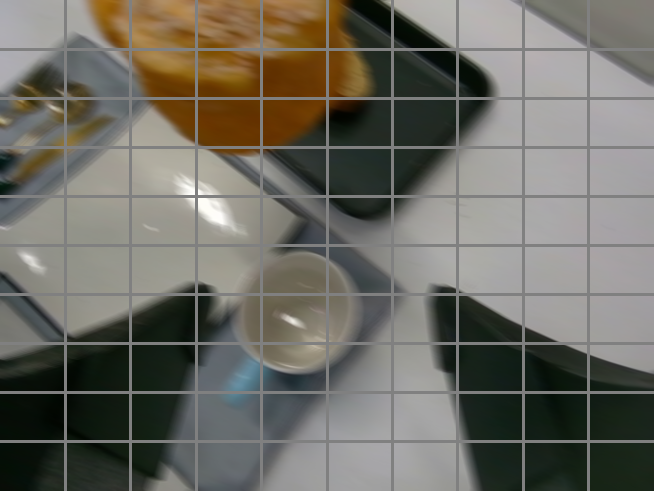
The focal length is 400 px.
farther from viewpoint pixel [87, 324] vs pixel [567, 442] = Pixel [87, 324]
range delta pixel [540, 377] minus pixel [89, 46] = -37.6 cm
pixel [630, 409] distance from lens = 4.9 cm
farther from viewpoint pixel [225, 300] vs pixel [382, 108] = Pixel [382, 108]
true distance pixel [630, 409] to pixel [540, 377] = 2.3 cm
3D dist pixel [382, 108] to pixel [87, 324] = 36.7 cm
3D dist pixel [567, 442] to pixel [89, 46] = 55.8 cm
